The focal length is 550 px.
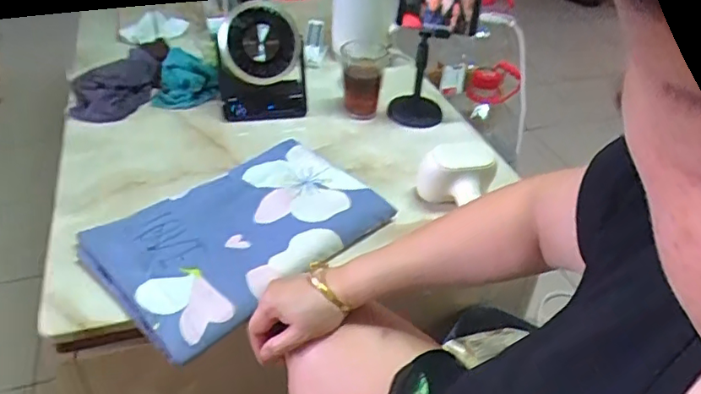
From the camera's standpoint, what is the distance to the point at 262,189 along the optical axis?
0.849 m

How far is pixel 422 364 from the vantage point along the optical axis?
1.906 feet

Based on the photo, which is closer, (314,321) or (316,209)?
(314,321)

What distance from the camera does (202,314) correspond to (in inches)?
26.42

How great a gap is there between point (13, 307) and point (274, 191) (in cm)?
85.8

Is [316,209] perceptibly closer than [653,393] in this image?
No

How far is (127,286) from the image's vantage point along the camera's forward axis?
68.0 cm

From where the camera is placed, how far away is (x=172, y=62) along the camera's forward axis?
1021 mm

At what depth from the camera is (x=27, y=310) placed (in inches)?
51.91

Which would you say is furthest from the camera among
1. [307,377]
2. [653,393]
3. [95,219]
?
[95,219]

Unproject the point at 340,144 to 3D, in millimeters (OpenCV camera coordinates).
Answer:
(-18, -96, 1003)

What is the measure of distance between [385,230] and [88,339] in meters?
0.420

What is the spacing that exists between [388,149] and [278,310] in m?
0.479

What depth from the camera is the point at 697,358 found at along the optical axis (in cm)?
23.7

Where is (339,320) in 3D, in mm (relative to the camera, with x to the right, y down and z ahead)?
(-11, 132, 594)

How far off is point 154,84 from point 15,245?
576 millimetres

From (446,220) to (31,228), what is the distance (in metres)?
1.087

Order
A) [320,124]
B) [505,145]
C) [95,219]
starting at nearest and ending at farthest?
[95,219] → [320,124] → [505,145]

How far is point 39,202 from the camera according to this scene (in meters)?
1.202

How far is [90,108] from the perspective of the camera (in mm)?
1062

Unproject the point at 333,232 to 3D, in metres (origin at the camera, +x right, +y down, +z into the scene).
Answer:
(-0.024, 0.051, 0.780)

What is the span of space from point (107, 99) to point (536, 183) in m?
0.853
